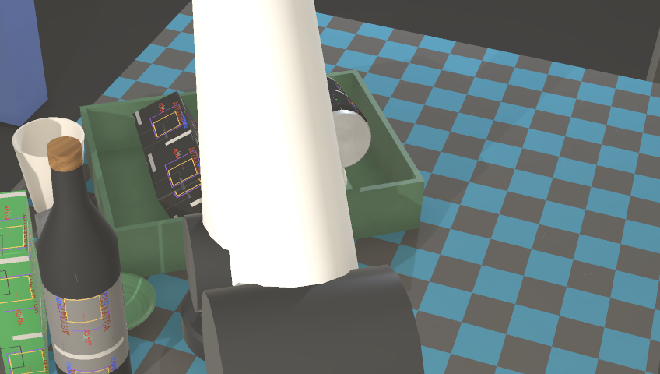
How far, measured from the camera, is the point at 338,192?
665mm

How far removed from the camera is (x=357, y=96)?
1.49m

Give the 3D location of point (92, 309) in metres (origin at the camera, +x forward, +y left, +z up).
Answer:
(1.028, 0.227, -0.117)

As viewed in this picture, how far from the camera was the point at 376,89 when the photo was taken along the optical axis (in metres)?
1.60

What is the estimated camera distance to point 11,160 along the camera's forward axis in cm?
250.7

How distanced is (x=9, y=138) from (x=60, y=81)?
0.869ft

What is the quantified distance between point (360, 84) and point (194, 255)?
0.48 m

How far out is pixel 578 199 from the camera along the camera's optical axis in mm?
1411

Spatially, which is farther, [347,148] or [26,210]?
[347,148]

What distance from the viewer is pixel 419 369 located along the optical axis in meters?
0.59

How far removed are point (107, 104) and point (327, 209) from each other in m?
0.82

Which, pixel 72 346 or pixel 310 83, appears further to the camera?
pixel 72 346

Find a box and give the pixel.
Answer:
(172, 154)

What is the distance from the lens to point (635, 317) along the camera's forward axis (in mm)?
1242

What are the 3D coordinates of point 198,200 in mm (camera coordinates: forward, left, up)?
(1277, 156, -16)

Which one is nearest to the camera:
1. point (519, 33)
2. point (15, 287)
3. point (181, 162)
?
point (15, 287)

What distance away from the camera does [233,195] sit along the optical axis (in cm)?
66.2

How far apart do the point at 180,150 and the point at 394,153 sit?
27.2cm
